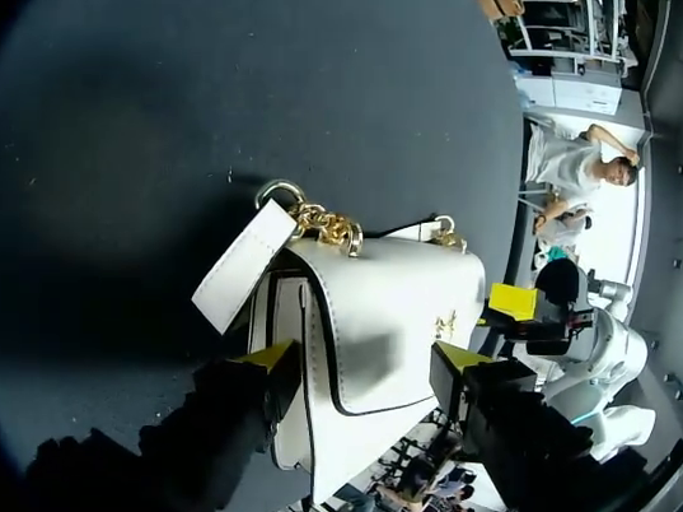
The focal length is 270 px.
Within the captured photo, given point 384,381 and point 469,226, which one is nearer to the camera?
point 384,381

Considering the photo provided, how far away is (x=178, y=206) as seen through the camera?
94 mm

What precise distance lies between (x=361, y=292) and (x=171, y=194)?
8.7 centimetres

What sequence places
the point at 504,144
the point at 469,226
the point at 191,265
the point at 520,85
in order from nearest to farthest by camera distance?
the point at 191,265 → the point at 469,226 → the point at 504,144 → the point at 520,85

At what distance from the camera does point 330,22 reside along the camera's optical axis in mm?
115

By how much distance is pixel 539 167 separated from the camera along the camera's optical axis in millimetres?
1276

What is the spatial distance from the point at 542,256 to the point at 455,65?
197.4 cm

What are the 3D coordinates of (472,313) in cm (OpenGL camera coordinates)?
(10.9, -4.9, -20.3)

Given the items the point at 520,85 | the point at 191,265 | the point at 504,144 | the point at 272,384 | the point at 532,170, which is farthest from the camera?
the point at 520,85

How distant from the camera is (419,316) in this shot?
0.135m

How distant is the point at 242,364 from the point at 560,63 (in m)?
4.280

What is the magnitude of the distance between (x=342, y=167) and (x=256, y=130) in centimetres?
5.9

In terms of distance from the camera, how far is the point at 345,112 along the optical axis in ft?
0.468

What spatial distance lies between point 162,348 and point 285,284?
0.067 metres

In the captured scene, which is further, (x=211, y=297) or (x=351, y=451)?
(x=351, y=451)

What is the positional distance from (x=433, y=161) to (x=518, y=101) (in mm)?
580

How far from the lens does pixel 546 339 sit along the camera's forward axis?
0.690ft

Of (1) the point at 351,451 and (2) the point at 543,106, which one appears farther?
(2) the point at 543,106

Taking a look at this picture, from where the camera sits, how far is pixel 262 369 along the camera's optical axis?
7.7 cm

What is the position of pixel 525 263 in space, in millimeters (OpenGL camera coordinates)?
(947, -42, -1156)

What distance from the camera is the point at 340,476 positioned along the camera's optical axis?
0.111 metres

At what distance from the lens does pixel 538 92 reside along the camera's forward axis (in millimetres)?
2624

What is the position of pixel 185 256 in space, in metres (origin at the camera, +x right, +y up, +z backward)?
(-0.066, -0.001, -0.100)
